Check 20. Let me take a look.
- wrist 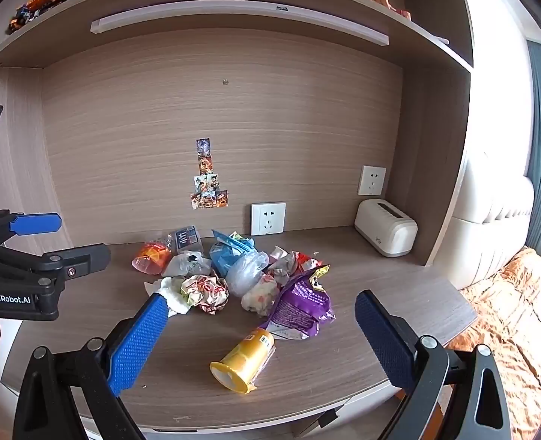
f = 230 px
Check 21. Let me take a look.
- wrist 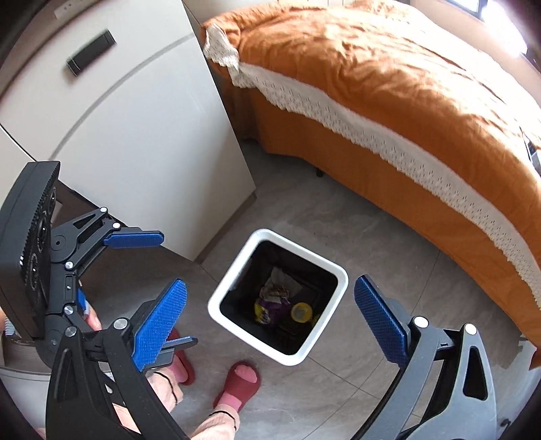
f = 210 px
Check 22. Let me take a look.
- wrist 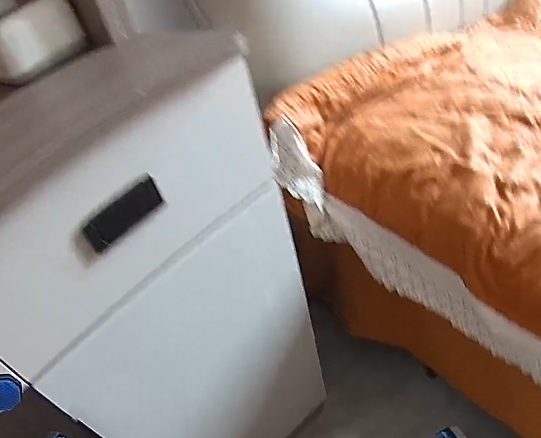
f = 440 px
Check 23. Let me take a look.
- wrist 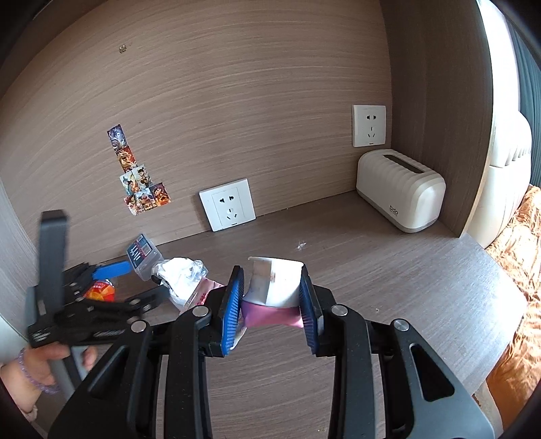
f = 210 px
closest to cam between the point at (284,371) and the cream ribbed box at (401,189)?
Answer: point at (284,371)
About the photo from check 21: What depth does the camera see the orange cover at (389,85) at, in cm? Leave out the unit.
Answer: 28.1
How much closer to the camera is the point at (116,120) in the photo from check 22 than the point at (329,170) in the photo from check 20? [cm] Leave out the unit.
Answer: 25.8
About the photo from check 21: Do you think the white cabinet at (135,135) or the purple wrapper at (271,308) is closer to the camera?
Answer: white cabinet
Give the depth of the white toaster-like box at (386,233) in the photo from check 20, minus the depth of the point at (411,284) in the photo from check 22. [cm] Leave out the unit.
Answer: -10.3
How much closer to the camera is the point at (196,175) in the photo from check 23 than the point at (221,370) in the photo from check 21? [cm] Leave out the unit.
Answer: 23.8
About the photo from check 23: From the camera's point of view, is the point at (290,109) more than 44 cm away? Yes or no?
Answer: No
